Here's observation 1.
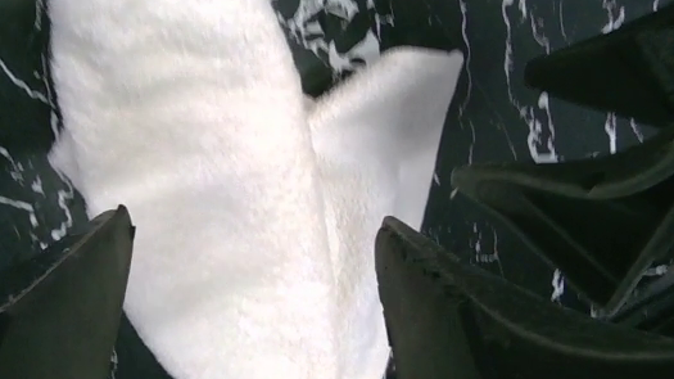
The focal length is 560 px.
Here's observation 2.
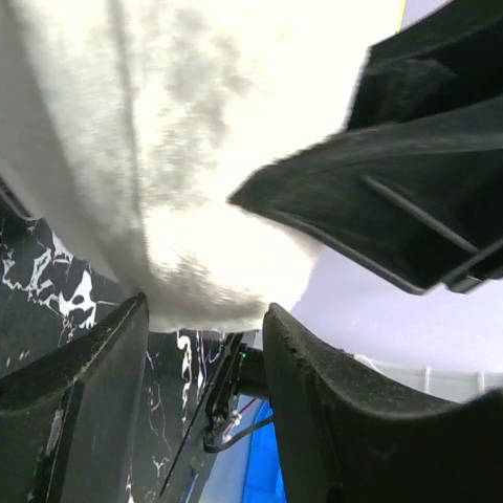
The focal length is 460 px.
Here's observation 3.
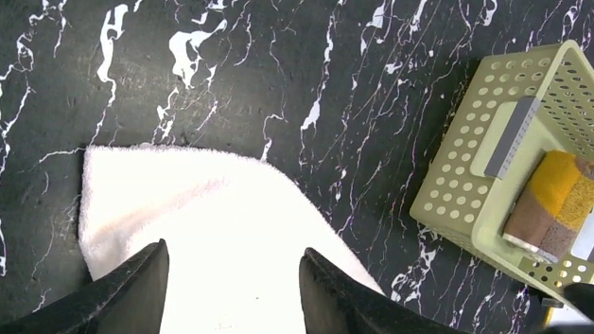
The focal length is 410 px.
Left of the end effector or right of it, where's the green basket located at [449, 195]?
right
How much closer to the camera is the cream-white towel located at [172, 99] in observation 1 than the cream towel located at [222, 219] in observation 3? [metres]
0.121 m
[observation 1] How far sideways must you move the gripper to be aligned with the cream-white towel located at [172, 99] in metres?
left 0.029 m
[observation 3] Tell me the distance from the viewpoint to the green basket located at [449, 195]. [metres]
0.406 m
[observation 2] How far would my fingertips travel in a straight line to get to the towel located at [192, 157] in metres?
0.069 m
